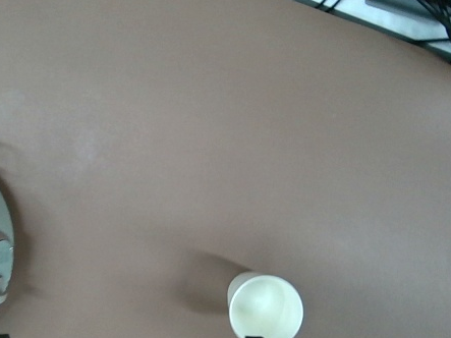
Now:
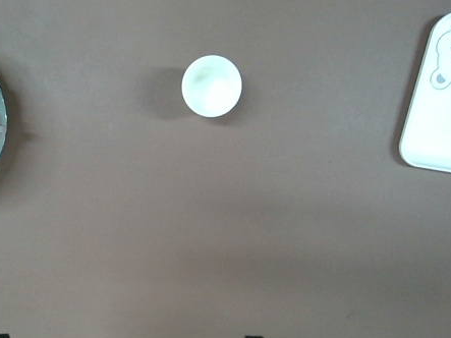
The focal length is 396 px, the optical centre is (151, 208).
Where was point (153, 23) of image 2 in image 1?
[208, 201]
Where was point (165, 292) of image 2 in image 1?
out of view
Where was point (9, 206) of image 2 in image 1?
out of view
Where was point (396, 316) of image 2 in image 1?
out of view
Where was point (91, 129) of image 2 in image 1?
[106, 300]
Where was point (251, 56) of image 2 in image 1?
[312, 264]
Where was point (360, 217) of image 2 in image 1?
out of view
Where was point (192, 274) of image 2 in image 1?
out of view
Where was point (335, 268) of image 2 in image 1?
out of view
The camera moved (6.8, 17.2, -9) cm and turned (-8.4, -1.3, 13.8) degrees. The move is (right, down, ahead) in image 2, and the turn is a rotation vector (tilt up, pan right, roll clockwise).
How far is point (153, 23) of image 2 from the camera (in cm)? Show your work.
Same point in image 1: (208, 201)
Lens distortion: small
Without the rotation = (208, 201) rotated by (8.4, 1.3, -13.8) degrees = (208, 128)
Disparity in y = 128 - 23 = 105 px
Pixels from centre = 128 - 208 = -80 px
Depth = (focal length · move down - pixels from centre · move ahead) / disparity = (396 · 17.2 - (-80) · (-9)) / 105 = (6811.2 - 720) / 105 = 6091.2 / 105 = 58.0 cm
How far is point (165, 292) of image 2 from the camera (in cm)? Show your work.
Same point in image 1: out of view, so can't triangulate
Estimated depth ≈ 64.9 cm
